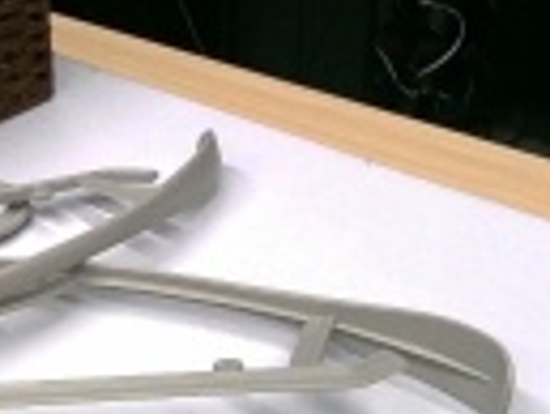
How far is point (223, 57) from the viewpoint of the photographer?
1658mm

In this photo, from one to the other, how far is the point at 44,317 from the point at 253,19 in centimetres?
129.8

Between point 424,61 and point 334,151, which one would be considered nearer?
point 334,151

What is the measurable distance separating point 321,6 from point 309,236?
46.19 inches

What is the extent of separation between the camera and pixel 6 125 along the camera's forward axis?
20.64 inches

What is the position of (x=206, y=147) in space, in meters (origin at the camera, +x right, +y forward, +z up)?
(-0.035, 0.467, 0.030)

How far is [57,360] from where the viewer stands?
0.353 meters

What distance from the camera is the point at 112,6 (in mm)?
1423

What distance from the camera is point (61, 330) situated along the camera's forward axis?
1.214ft

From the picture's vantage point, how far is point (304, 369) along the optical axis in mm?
321

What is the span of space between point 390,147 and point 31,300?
25.2 cm

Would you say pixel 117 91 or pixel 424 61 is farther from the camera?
pixel 424 61

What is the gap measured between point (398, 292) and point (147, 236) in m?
0.114

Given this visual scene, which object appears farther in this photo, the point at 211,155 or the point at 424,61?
the point at 424,61

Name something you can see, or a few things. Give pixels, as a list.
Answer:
- hangers (23, 283)

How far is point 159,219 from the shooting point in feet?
1.409

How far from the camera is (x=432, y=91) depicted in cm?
183.4

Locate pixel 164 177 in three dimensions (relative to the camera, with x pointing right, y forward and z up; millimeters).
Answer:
(-58, 479, 16)
